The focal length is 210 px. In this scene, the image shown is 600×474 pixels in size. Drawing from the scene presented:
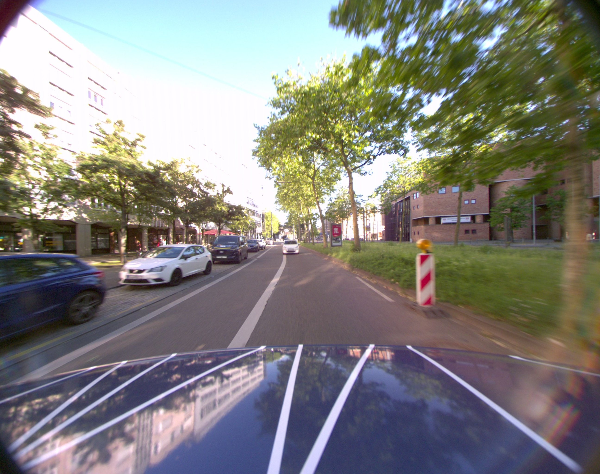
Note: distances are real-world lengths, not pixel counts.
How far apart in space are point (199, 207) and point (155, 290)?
17253 millimetres

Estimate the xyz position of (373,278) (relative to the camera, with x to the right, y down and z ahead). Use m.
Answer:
(2.58, 1.37, 7.47)

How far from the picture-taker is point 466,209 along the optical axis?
46.5 m

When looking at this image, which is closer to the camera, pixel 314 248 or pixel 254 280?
pixel 254 280

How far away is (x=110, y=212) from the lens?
19.3 meters

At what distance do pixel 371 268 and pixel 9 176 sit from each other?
16.7m

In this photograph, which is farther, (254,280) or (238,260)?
(238,260)

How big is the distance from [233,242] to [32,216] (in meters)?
13.0

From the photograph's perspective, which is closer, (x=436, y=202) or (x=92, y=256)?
(x=92, y=256)

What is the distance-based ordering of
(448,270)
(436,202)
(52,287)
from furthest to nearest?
(436,202) > (448,270) > (52,287)

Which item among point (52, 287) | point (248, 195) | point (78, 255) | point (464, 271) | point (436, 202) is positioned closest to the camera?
point (52, 287)

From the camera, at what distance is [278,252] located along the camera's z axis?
82.5 feet

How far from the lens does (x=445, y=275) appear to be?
18.3 ft

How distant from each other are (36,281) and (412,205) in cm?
6390

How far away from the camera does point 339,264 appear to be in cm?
1165

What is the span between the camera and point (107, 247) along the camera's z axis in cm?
2553

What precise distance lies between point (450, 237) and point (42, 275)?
58486 mm

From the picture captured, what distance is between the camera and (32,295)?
3344 millimetres

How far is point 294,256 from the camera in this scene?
19354 millimetres

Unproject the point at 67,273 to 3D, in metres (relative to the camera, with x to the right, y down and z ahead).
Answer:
(-4.44, 0.65, 4.01)

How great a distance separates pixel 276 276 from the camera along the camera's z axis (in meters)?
9.59

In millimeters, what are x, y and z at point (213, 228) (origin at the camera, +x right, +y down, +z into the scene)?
(-18069, -2224, 43383)

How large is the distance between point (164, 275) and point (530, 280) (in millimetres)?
10360
